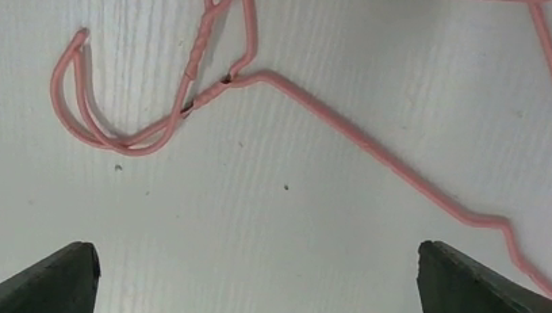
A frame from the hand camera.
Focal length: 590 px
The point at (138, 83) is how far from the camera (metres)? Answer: 0.287
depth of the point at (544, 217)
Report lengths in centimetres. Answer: 29.4
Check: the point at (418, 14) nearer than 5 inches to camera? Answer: No.
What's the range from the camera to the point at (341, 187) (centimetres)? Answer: 29.9
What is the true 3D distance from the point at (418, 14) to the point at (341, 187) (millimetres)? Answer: 92
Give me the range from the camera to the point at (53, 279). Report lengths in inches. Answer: 4.5
